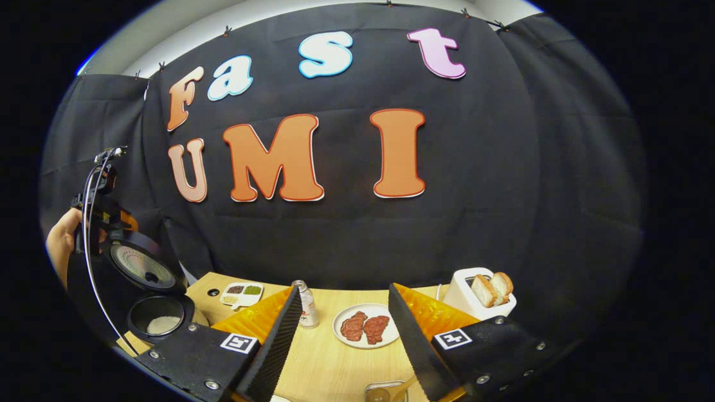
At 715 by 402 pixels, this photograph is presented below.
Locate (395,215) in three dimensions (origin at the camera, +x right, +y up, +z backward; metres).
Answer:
(0.123, -0.054, -0.650)

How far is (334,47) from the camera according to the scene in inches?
20.15

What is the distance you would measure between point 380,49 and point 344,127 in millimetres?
359

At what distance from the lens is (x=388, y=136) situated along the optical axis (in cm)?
58.8

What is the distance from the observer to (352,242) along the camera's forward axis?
68.1cm

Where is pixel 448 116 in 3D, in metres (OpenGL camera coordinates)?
(0.297, 0.300, -0.558)

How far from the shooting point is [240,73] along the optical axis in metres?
0.534

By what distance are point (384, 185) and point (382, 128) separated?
7.87 inches

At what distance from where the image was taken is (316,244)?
0.692m

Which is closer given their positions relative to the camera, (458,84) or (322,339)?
(322,339)

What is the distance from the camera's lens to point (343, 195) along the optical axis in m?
0.642

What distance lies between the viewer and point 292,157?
0.615 m

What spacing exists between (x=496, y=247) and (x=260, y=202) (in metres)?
0.910

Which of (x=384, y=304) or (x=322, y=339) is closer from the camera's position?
(x=322, y=339)

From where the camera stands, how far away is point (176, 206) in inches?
27.39

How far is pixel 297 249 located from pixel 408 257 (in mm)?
399

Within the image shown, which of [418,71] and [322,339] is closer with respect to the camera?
[322,339]

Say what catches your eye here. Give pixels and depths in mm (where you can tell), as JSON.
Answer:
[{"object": "glossy white plate", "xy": [342, 334], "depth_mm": 456}, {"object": "booth wall", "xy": [506, 186], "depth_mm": 591}, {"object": "rice cooker", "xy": [150, 282]}, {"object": "table", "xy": [339, 359]}, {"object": "smooth white plastic toaster", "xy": [461, 295], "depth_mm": 426}]
